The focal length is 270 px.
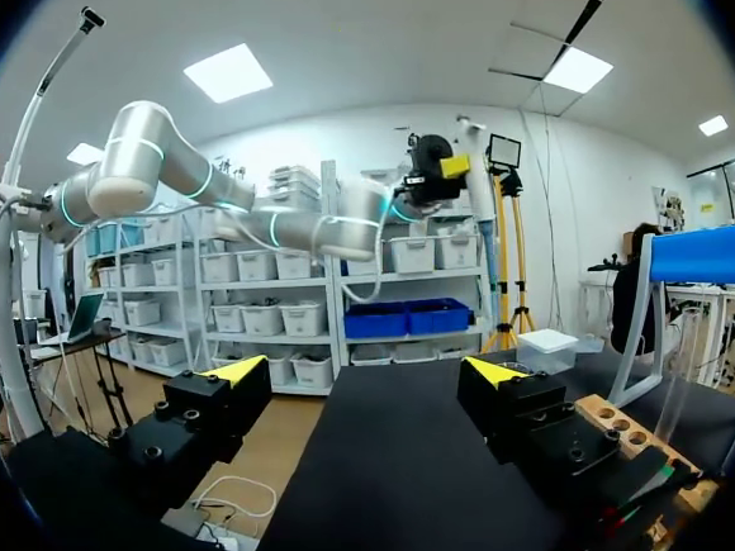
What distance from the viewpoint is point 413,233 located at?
5.529 ft

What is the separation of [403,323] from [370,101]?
2084 mm

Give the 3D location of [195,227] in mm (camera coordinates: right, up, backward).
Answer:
(-1471, 401, -1925)

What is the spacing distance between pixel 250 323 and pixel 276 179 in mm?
1124

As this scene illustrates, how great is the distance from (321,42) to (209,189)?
5.640 ft

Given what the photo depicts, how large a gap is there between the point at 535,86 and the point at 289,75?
2286mm

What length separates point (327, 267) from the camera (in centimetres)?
183.2

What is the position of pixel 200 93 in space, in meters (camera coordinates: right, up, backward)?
(-1.492, 1.612, -1.616)

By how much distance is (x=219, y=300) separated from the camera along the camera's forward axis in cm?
238.9

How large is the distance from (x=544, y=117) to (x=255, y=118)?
3192 mm

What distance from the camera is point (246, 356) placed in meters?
2.08

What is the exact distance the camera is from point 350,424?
387 mm

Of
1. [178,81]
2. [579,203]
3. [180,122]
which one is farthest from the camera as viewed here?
[579,203]

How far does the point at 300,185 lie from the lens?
1.87 meters

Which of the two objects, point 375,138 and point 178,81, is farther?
point 375,138

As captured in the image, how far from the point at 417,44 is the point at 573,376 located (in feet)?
7.18

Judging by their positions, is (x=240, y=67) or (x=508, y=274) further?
(x=508, y=274)

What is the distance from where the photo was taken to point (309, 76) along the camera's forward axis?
5.780ft

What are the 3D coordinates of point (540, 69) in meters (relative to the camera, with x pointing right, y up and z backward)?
(1.537, 1.803, -1.437)

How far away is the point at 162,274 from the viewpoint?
6.341 ft

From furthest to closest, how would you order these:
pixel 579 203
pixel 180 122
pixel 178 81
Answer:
pixel 579 203
pixel 180 122
pixel 178 81

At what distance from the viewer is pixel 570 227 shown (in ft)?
7.09
